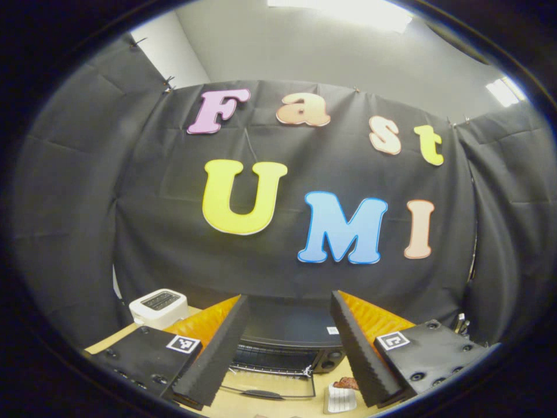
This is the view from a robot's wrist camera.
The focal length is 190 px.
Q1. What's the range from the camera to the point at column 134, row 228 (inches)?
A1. 28.0 inches

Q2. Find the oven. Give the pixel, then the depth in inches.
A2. column 284, row 336, 14.4 inches

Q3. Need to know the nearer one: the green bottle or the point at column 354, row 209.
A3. I don't see any green bottle in this image.

